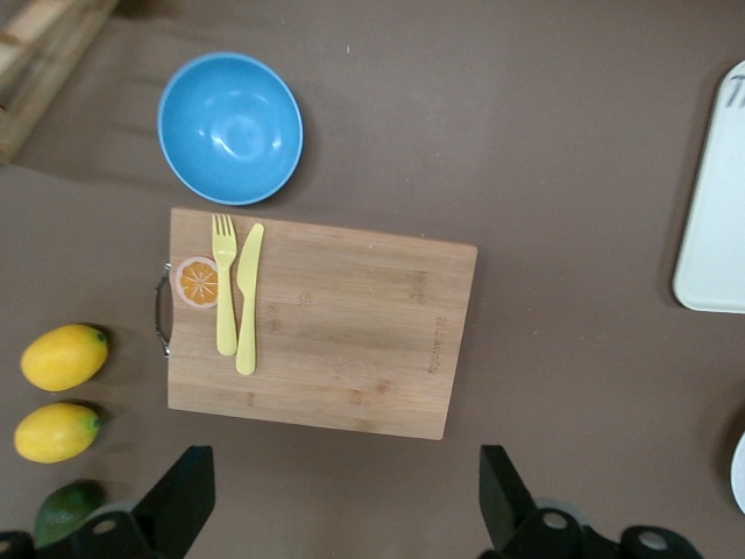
the orange at pixel (198, 273) sideways correction:
0.18 m left
TCP vertical move in camera frame for the orange at pixel (198, 273):
up
fingertip advance needed to reach the orange at pixel (198, 273):
0.33 m
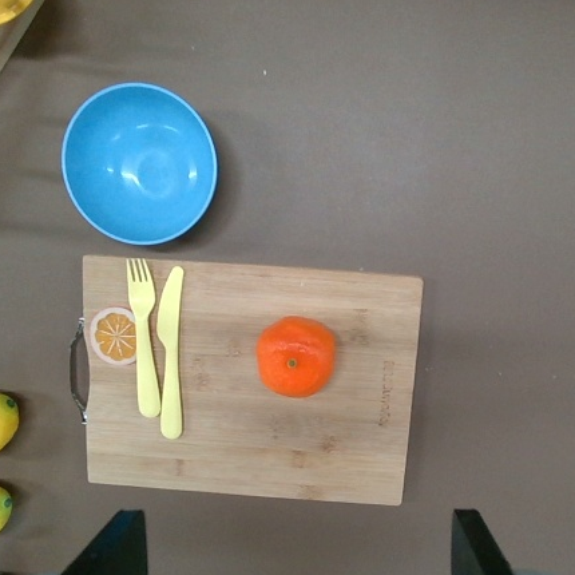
the orange at pixel (294, 347) sideways correction:
0.02 m left
TCP vertical move in camera frame for the orange at pixel (294, 347):
up
fingertip advance needed to reach the orange at pixel (294, 347):
0.29 m
